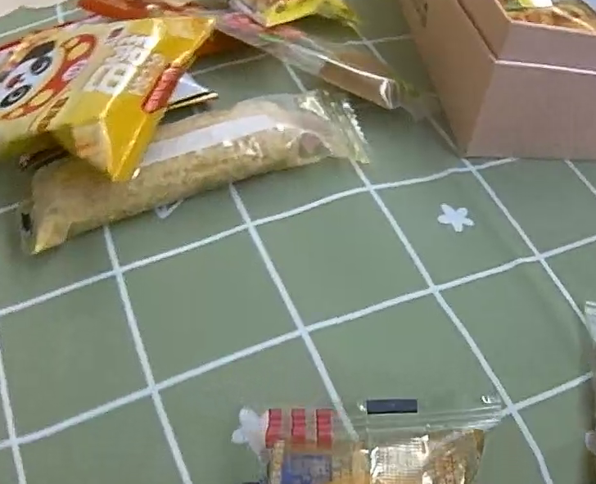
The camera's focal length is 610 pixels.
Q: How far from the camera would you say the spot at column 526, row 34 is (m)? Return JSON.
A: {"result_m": 0.21}
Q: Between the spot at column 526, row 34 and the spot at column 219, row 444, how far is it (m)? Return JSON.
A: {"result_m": 0.17}
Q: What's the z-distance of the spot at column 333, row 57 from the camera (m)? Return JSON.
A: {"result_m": 0.26}
